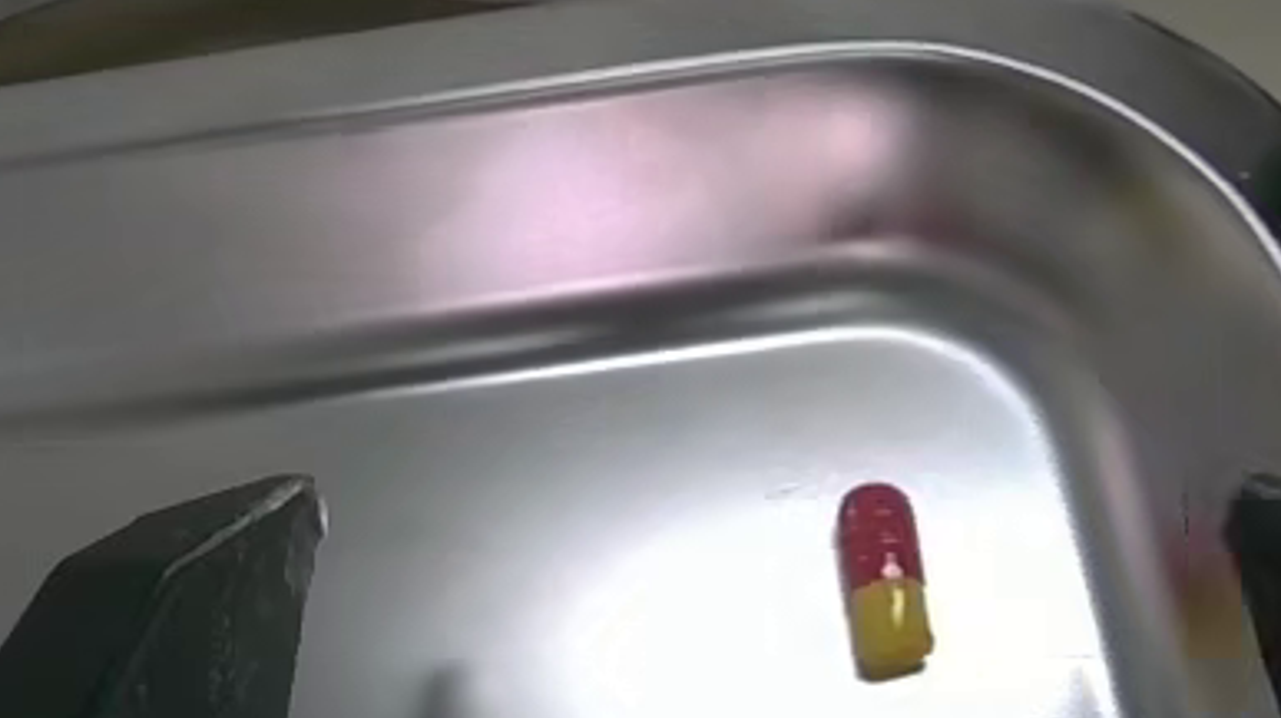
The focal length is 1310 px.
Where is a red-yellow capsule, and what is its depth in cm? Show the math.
Location: (888, 577)
Edge pixels: (869, 484), (895, 677)
Apparent size = sqrt((895 - 869)^2 + (677 - 484)^2) = 195 px
Real size: about 1.9 cm
Depth = focal length * real size / apparent size = 1310 * 1.9 / 195 = 12.8 cm
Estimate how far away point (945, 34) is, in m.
0.13
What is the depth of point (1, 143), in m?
0.14
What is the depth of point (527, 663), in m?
0.13
